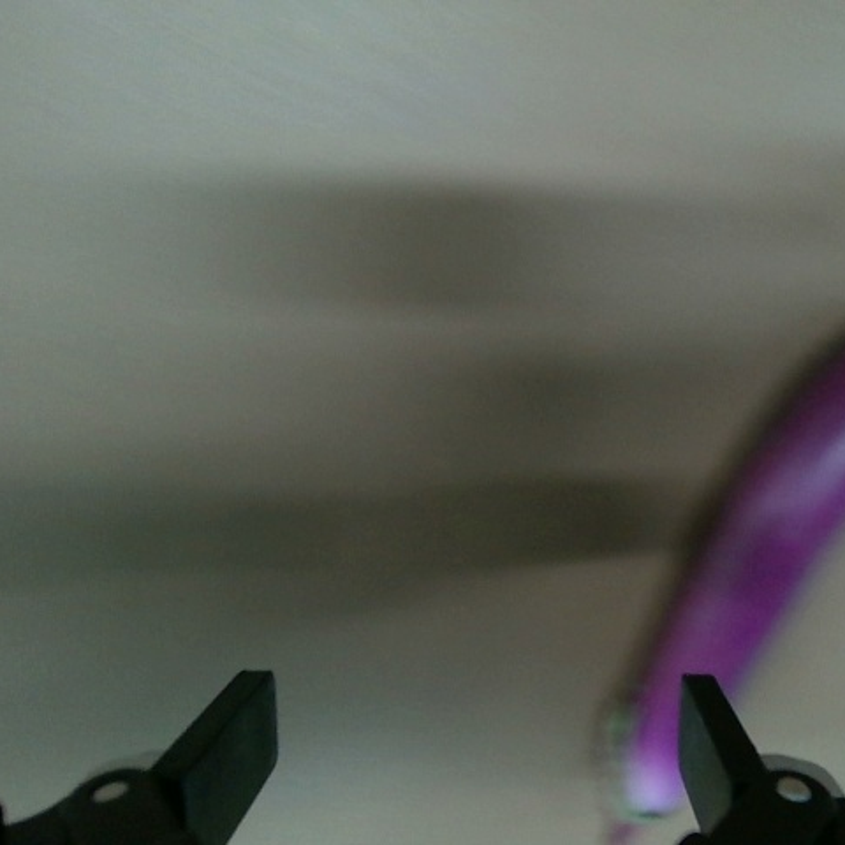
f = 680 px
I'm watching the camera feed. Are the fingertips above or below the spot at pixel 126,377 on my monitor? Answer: Below.
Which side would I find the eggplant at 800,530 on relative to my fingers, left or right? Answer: Right.
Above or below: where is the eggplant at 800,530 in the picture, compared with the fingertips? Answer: Above.
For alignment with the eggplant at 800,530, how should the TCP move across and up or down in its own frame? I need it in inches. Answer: 4.1 in right and 0.9 in up.
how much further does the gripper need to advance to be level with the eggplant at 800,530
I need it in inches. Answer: ~2.8 in.
